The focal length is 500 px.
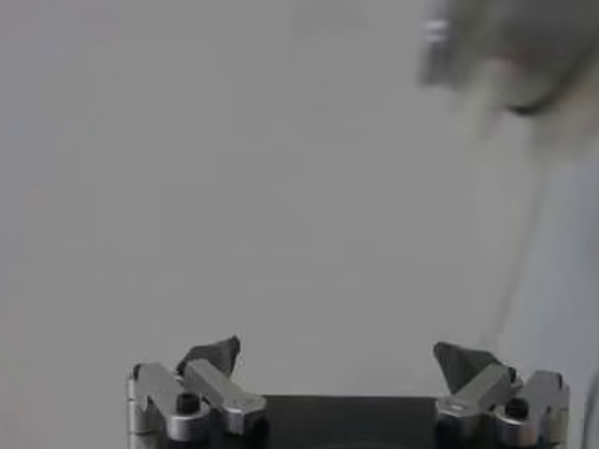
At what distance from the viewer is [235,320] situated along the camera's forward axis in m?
0.725

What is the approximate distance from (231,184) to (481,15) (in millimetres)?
492

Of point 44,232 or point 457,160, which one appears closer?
point 457,160

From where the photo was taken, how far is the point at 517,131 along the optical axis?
2.117 feet

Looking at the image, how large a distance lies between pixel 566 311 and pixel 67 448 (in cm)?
74.6

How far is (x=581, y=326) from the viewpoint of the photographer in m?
0.474

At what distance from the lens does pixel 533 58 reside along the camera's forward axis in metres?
0.269

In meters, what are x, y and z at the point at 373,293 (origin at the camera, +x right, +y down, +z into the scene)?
(0.104, 0.096, 0.693)

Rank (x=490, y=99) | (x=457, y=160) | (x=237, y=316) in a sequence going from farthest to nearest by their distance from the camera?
(x=237, y=316), (x=457, y=160), (x=490, y=99)

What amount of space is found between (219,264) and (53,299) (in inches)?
10.39

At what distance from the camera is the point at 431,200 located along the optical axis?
671 mm

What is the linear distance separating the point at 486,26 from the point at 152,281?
0.600 meters

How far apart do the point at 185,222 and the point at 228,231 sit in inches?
2.49

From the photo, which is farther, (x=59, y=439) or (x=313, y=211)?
(x=59, y=439)

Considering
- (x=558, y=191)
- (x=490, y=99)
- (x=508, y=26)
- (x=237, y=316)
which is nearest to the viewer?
(x=508, y=26)

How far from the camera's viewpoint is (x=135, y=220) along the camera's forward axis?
731mm

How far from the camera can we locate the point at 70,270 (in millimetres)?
752

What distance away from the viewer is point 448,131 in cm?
66.0

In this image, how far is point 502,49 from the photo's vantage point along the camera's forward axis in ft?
0.886

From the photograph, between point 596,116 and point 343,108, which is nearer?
point 596,116

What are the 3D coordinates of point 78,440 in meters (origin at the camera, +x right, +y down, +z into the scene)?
(-0.345, 0.337, 0.782)

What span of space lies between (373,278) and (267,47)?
0.345 meters

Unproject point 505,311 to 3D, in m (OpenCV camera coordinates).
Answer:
(0.278, 0.118, 0.661)
